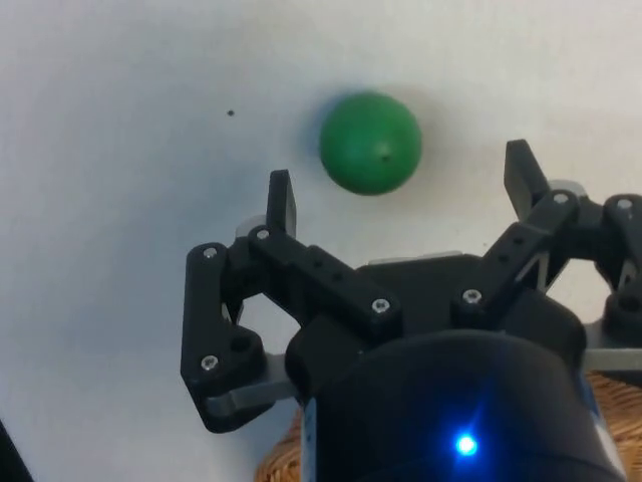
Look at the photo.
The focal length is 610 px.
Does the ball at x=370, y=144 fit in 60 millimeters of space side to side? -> Yes
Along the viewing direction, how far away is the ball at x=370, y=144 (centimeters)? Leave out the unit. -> 24.1
